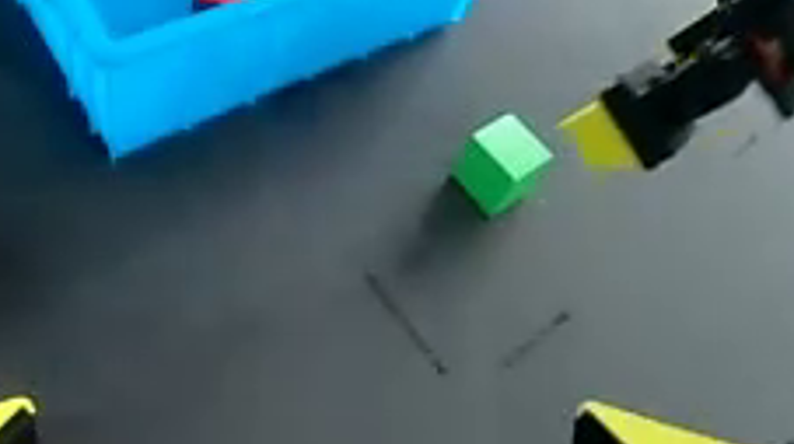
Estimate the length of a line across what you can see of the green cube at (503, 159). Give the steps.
Real span ~ 4.0 cm
Opposite edges: (468, 195), (530, 133)
Apparent span = sqrt((530 - 468)**2 + (195 - 133)**2) = 88 px
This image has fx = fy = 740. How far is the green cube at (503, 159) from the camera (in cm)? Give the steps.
Distance from the camera = focal length * real span / apparent span = 740 * 4.0 / 88 = 33.6 cm
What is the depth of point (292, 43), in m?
0.327
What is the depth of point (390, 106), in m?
0.360
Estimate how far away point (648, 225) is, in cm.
34.4
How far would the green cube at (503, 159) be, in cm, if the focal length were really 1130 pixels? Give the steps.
Distance from the camera = focal length * real span / apparent span = 1130 * 4.0 / 88 = 51.4 cm
